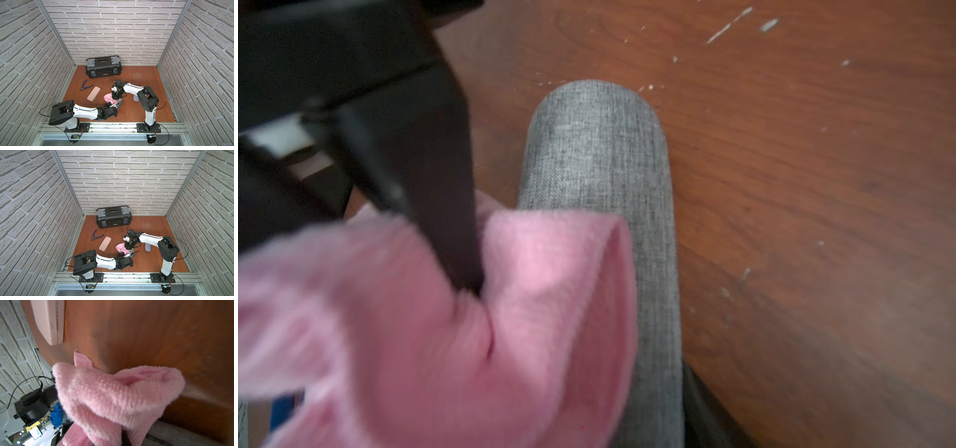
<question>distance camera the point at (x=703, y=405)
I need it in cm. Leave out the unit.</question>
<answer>7.2</answer>
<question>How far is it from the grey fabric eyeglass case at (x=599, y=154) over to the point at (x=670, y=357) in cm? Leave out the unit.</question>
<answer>6.6</answer>
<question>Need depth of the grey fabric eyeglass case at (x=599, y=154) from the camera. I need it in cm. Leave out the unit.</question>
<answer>9.0</answer>
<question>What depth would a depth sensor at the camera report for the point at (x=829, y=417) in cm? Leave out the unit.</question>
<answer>7.6</answer>
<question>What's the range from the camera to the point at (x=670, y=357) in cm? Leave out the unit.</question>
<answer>7.4</answer>
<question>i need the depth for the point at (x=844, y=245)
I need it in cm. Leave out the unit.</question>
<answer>8.1</answer>
